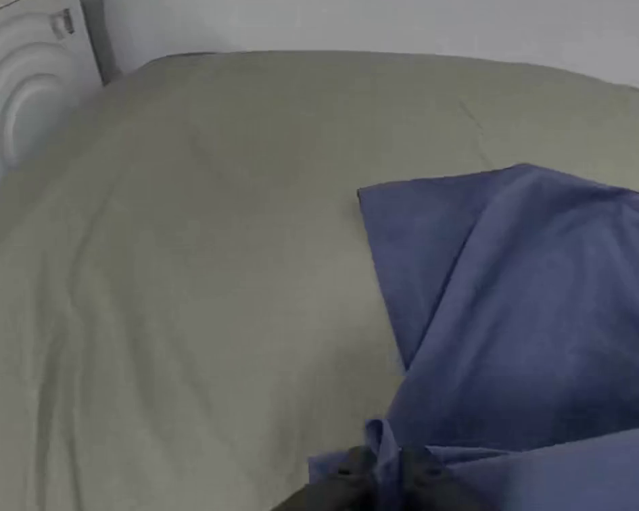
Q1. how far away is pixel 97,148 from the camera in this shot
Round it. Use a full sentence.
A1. From where the picture was taken, pixel 97,148 is about 54cm away.

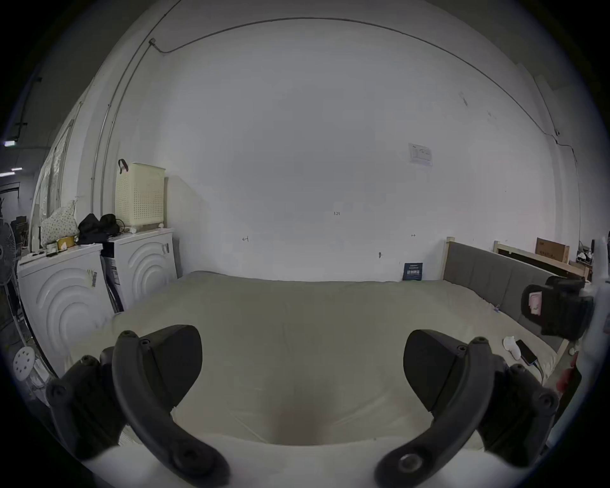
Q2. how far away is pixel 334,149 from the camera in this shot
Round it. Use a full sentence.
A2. From where the picture was taken, pixel 334,149 is about 113cm away.

